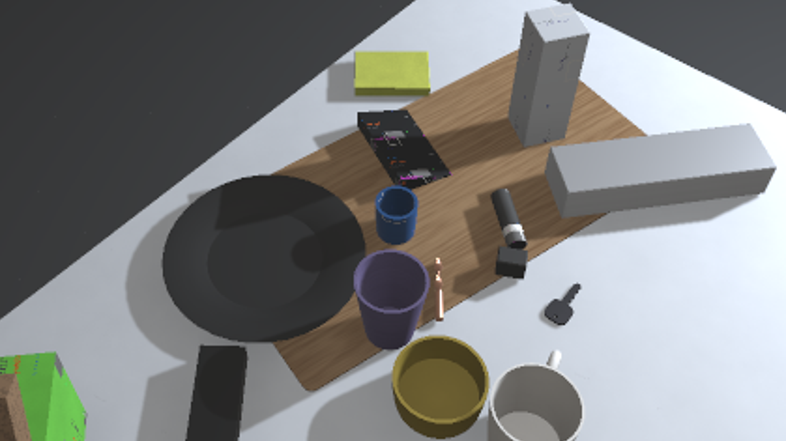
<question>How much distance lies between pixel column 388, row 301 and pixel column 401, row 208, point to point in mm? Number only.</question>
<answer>117</answer>
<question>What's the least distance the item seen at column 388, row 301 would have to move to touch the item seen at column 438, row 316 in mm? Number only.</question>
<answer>21</answer>
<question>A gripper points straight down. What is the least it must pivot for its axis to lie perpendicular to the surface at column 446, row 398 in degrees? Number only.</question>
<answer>0</answer>
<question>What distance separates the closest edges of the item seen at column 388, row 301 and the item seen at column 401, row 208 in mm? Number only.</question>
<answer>69</answer>
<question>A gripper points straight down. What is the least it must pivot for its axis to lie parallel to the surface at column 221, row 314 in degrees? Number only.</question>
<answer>77</answer>
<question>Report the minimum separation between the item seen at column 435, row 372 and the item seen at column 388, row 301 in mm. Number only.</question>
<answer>12</answer>
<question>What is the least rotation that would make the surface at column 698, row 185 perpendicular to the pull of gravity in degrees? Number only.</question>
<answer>88</answer>
